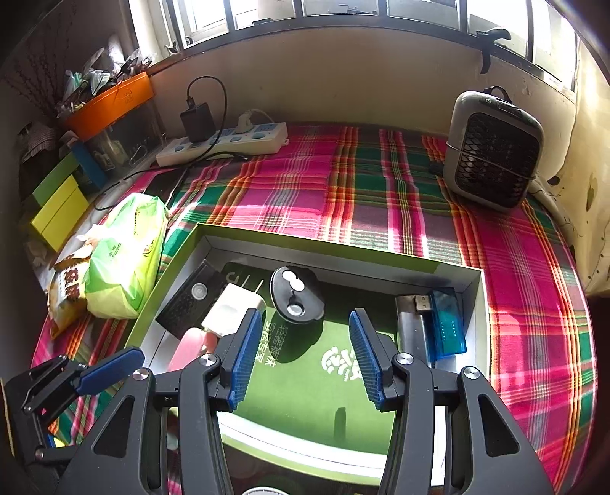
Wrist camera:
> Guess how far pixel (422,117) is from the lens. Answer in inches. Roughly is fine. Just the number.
13
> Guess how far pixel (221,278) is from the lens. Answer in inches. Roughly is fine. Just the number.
7
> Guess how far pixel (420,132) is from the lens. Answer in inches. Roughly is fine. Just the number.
14
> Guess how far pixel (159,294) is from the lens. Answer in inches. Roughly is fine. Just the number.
6
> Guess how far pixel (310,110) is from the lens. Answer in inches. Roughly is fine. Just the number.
15
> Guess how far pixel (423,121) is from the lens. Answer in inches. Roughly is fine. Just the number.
13
